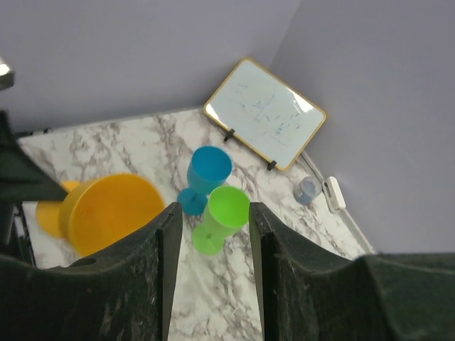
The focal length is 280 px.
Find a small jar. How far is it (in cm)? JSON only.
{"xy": [308, 188], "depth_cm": 74.3}
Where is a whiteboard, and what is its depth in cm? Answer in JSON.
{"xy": [272, 118], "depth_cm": 79.7}
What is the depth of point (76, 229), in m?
0.222
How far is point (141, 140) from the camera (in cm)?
71.8
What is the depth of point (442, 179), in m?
0.590
